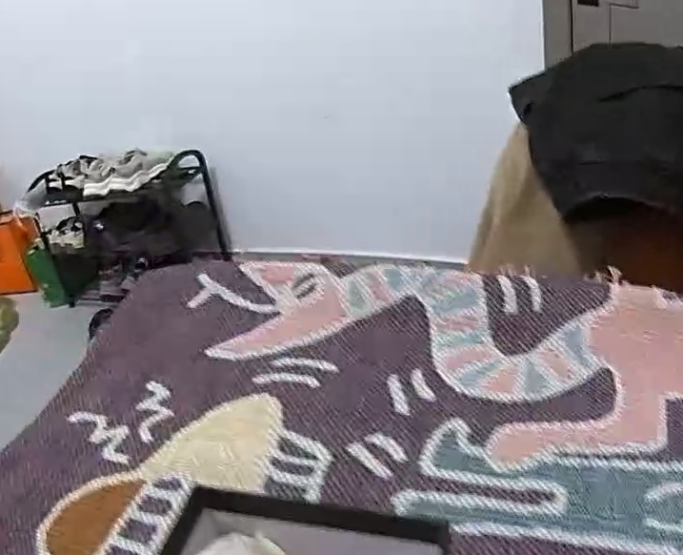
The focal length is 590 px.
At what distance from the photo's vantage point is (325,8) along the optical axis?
1520mm

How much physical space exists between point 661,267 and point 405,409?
0.365m

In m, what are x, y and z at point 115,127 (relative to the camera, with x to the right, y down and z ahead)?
(-0.752, -0.553, 1.885)

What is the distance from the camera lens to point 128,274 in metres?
1.954

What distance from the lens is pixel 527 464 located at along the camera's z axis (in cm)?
28.1

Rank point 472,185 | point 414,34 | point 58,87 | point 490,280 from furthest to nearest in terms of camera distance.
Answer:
point 58,87 > point 472,185 > point 414,34 > point 490,280

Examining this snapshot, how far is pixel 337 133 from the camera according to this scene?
5.589 ft

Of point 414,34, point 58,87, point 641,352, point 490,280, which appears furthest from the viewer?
point 58,87

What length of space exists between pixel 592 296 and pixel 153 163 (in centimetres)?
164.8

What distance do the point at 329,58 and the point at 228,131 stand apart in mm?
404

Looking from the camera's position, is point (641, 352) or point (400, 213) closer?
point (641, 352)

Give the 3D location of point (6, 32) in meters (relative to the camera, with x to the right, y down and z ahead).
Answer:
(-1.170, -0.984, 1.777)

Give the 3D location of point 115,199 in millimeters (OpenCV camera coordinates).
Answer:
(-700, -274, 1764)

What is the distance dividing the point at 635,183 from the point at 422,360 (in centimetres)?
27.8

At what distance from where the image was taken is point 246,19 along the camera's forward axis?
1591mm

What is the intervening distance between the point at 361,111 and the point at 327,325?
4.420ft

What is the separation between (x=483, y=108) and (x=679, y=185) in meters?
1.138

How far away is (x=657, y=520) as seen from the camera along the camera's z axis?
0.785ft

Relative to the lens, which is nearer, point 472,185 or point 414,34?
point 414,34

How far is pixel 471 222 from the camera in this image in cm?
173.0

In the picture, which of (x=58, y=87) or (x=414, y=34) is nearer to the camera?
(x=414, y=34)

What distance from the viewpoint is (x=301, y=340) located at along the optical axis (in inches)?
15.66

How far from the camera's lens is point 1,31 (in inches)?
70.01
